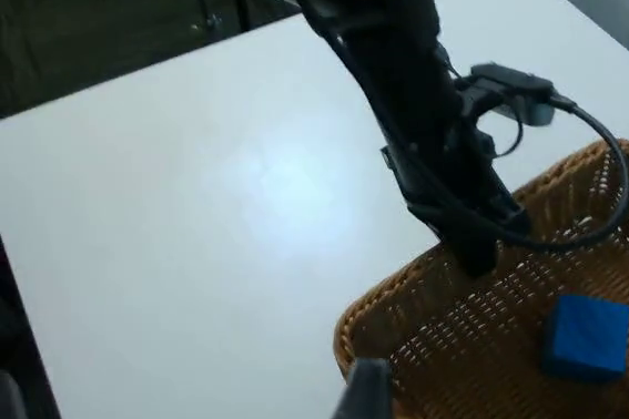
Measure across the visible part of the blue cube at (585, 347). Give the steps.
Actual span ≈ 6.1 cm
Endpoints: (582, 379), (590, 299)
Span in pixels = √((590 - 582)² + (379 - 299)²) = 80 px
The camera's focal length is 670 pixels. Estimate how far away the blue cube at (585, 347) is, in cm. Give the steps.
Depth = focal length · actual span / span in pixels = 670 · 6.1 / 80 = 51.1 cm
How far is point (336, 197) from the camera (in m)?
0.658
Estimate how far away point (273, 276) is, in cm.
60.5
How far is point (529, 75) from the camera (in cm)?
43.8
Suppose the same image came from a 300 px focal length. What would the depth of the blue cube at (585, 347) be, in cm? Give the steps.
Depth = focal length · actual span / span in pixels = 300 · 6.1 / 80 = 22.9 cm
